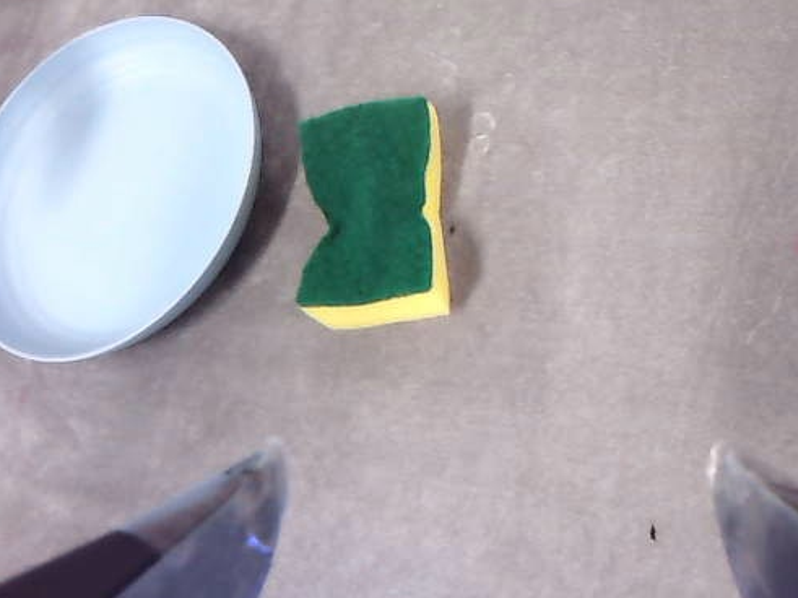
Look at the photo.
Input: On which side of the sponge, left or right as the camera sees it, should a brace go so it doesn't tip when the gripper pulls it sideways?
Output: Right
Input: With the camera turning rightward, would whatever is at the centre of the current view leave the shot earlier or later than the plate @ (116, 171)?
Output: Later
